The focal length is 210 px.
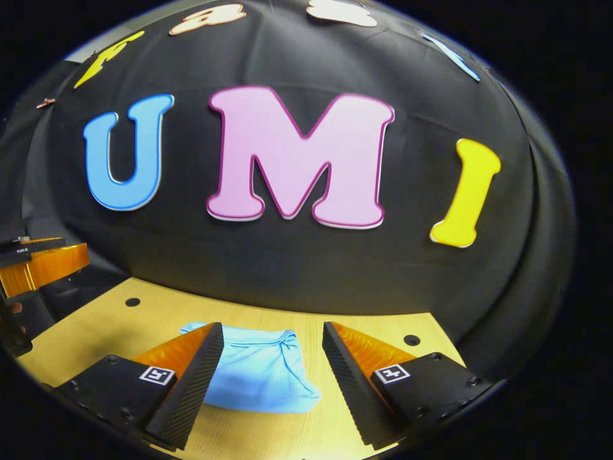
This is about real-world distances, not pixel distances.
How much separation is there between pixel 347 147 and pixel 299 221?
0.631ft

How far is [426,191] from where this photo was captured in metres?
0.39

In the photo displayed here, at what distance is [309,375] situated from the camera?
327 millimetres

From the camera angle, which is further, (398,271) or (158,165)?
(398,271)

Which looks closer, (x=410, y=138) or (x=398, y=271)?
(x=410, y=138)

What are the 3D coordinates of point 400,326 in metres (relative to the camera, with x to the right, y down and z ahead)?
(0.297, 0.318, 0.512)

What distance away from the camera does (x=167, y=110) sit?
11.07 inches

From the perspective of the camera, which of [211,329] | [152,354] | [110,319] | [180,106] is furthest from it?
[110,319]

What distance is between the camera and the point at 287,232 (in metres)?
0.43

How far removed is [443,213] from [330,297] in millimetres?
376

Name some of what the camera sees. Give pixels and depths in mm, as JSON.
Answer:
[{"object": "shirt", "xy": [260, 373], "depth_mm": 313}, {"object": "desk", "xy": [117, 326], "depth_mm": 311}]

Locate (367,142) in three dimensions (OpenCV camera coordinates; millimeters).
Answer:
(123, -188, 350)

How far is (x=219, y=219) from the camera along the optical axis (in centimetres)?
40.6

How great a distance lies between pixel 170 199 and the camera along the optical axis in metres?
0.38

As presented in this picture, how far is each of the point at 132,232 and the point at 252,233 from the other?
1.205ft

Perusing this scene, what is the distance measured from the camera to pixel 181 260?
47.2 cm

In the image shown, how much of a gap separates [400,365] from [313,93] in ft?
1.44

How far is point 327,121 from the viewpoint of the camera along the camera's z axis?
33.3cm
